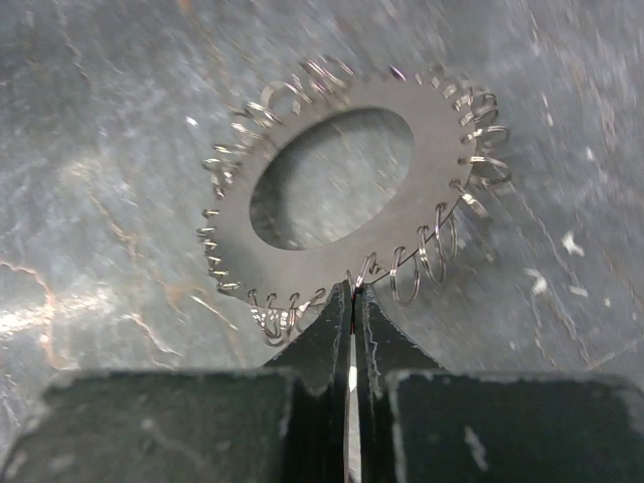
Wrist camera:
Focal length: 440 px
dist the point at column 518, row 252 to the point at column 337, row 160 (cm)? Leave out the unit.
10.7

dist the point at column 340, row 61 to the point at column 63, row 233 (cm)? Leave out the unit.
20.4

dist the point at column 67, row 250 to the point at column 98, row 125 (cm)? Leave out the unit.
8.3

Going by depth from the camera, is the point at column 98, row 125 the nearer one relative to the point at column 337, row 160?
No

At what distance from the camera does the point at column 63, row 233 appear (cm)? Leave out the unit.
28.9

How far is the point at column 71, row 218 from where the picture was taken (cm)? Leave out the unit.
28.9

